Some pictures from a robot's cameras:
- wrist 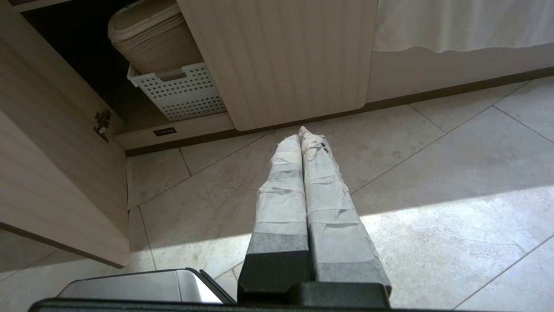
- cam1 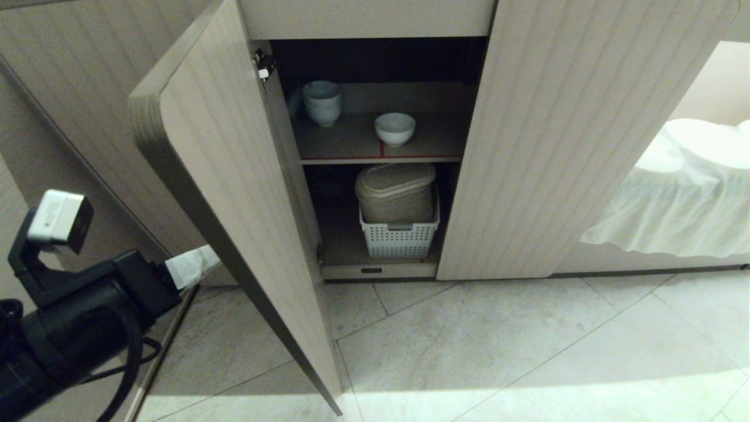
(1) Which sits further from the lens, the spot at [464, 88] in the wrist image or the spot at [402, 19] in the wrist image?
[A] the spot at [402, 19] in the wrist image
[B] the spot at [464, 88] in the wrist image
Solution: B
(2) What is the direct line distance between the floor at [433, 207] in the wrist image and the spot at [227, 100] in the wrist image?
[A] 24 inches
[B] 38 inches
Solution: A
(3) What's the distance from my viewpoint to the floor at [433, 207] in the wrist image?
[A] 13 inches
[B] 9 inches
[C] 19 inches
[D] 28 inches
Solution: D
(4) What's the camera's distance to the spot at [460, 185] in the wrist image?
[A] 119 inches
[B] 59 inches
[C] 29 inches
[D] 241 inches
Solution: C
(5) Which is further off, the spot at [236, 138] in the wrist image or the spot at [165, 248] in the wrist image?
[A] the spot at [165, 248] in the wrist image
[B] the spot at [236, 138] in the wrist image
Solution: B
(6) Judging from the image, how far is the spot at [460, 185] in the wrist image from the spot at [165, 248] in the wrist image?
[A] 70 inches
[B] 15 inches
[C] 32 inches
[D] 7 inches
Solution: C
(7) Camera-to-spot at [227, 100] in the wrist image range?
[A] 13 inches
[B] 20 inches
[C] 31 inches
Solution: C
